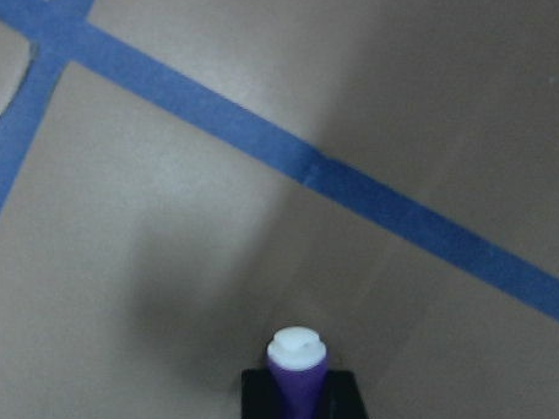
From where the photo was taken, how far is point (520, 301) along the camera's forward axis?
0.15m

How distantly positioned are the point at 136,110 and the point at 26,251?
0.160 feet

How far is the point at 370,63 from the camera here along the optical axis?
5.43 inches

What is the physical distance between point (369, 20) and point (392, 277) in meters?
0.07

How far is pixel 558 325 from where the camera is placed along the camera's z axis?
6.18 inches

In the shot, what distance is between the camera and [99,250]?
0.15 metres

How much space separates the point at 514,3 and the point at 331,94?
47 mm

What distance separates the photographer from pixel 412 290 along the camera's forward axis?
0.504 ft

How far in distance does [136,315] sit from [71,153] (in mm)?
47

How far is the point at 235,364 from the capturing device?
158 mm

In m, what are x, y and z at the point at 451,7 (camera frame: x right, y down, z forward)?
(0.040, -0.047, 0.135)

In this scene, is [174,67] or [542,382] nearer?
[174,67]

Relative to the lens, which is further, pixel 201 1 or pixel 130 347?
pixel 130 347

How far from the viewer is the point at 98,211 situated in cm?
14.6

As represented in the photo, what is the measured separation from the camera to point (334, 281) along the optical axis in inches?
6.00

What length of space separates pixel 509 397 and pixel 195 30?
0.13 meters

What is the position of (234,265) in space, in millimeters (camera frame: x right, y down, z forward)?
(-12, 15, 151)

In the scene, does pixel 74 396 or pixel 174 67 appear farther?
pixel 74 396

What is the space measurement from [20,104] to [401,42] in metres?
0.10

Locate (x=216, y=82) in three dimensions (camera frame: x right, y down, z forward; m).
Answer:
(-0.015, -0.031, 0.138)

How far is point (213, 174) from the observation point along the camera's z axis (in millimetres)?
144
